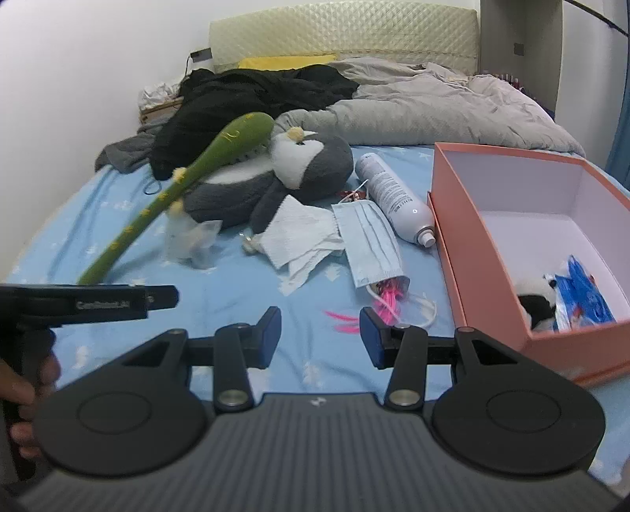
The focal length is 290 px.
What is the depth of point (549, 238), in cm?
37.5
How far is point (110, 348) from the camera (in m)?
0.283
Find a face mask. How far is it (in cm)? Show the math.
Pixel: (368, 240)
Endpoints: (347, 255), (396, 240)
Span in pixels = √((396 - 347)² + (255 - 240)²) = 51 px
Real span ≈ 6.5 cm
Depth = focal length × real span / span in pixels = 290 × 6.5 / 51 = 37.0 cm
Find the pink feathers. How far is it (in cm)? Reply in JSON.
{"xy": [388, 297], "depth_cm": 31.1}
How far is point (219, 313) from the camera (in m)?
0.327
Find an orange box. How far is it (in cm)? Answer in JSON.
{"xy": [473, 252], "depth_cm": 24.9}
